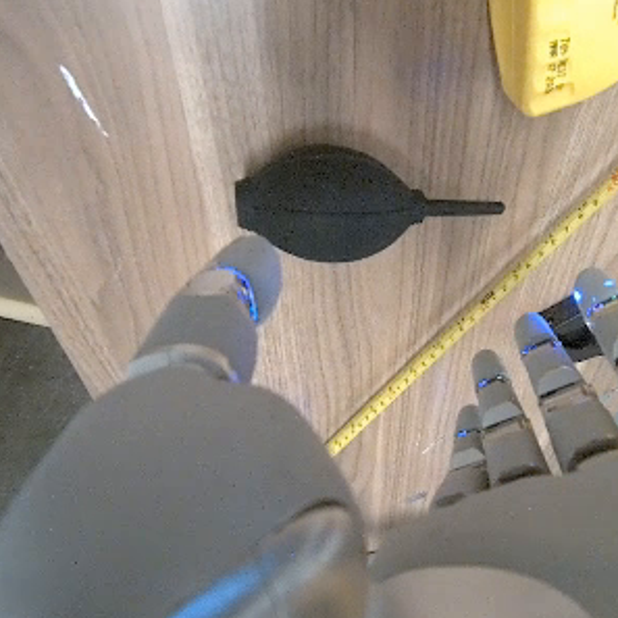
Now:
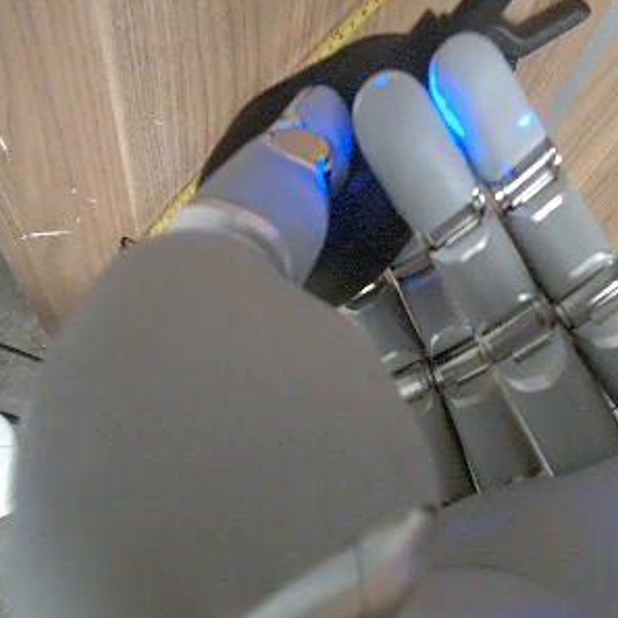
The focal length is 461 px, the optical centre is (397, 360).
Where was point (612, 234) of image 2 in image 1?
out of view
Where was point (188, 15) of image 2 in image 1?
[313, 353]
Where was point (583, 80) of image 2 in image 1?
out of view
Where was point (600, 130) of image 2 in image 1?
out of view
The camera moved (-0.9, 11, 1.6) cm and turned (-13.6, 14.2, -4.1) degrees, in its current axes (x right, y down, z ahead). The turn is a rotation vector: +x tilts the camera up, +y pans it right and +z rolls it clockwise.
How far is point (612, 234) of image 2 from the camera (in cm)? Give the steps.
Match in image 1: out of view, so can't triangulate
Estimated depth ≈ 62.2 cm
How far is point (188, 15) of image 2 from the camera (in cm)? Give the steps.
Match in image 1: (313, 353)
Lens distortion: small, but non-square pixels can throw off triangulation
Estimated depth ≈ 29.0 cm
